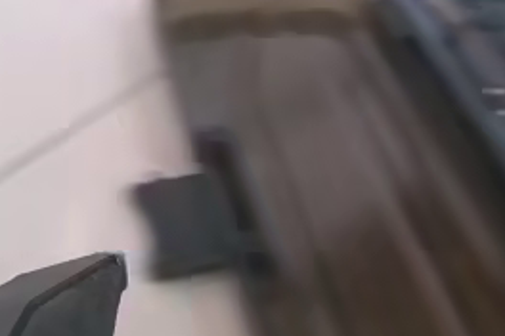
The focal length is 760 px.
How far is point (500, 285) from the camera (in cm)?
20.7
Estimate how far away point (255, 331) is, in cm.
18.6
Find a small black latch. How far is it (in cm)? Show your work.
Pixel: (192, 226)
Opposite edges: (150, 234), (229, 213)
Size in the image = sqrt((229 - 150)**2 + (234 - 213)**2) = 82 px
Real size ~ 2.2 cm
Distance from the camera = focal length * real size / size in the image = 760 * 2.2 / 82 = 20.4 cm
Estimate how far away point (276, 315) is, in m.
0.190
